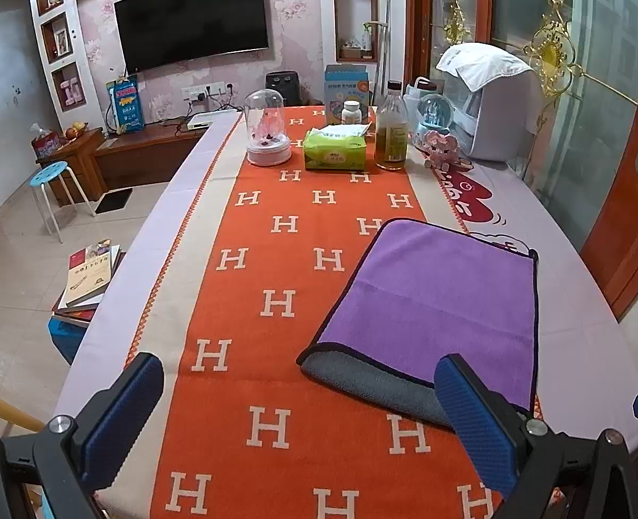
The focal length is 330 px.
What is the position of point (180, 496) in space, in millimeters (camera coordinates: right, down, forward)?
(-137, 245, 245)

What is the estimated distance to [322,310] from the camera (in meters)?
0.431

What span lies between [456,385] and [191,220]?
0.578 metres

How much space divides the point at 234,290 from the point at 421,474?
345 millimetres

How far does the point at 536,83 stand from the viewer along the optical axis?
1.838 ft

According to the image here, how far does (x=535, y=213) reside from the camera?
1.993 ft

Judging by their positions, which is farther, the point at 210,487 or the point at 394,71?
the point at 394,71

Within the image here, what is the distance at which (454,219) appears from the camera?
1.900ft

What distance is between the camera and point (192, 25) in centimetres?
170.0

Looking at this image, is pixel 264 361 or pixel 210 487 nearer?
pixel 210 487

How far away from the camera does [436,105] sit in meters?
0.714

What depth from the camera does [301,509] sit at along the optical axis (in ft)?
0.809

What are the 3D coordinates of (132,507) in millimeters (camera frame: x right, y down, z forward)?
(-191, 264, 225)

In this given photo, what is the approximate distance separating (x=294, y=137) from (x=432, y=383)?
733 mm

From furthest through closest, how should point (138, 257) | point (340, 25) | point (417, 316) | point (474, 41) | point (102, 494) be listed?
1. point (340, 25)
2. point (474, 41)
3. point (138, 257)
4. point (417, 316)
5. point (102, 494)

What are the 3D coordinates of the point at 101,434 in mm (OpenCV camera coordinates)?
(-56, 46, 61)

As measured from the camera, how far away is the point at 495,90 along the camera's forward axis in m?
0.611

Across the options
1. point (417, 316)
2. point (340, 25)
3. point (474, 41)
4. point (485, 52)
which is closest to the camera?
point (417, 316)

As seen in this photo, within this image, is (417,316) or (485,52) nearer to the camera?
(417,316)

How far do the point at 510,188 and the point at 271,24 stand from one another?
2.003 meters

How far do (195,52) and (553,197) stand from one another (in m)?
2.301

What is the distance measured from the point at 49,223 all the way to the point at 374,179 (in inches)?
97.94

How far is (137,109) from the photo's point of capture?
2.070m
